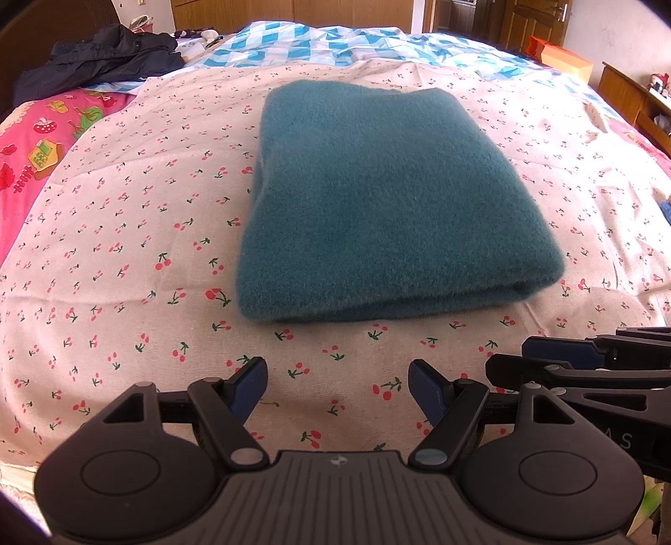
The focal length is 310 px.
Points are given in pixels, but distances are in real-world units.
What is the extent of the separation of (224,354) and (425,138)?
200mm

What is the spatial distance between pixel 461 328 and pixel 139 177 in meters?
0.366

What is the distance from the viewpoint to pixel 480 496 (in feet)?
0.149

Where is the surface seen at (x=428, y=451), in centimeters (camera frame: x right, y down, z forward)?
(2.0, 3.5, 6.1)

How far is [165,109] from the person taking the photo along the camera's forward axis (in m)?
0.396

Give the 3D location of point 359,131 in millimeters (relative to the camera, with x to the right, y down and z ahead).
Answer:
(16, -121, 215)

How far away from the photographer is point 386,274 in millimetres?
169

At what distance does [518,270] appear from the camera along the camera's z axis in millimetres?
173

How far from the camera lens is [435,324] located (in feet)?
0.648

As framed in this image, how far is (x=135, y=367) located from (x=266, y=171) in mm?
157

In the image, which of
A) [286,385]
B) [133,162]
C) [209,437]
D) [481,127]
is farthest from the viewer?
[481,127]

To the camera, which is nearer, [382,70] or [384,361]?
[384,361]

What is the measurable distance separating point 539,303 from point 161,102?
62.9 centimetres

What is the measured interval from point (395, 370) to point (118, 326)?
194mm

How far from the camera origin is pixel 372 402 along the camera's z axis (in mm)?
166

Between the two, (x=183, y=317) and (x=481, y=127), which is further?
(x=481, y=127)

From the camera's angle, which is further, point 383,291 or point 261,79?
point 261,79

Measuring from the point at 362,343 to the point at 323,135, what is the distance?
15.3cm

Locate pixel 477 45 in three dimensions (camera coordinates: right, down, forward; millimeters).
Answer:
(544, -969, 855)

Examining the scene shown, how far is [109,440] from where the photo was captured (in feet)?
0.178

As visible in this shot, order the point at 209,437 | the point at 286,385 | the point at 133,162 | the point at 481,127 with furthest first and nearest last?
the point at 481,127, the point at 133,162, the point at 286,385, the point at 209,437

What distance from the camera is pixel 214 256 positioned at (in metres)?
0.222

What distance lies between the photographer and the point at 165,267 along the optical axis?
0.216 meters
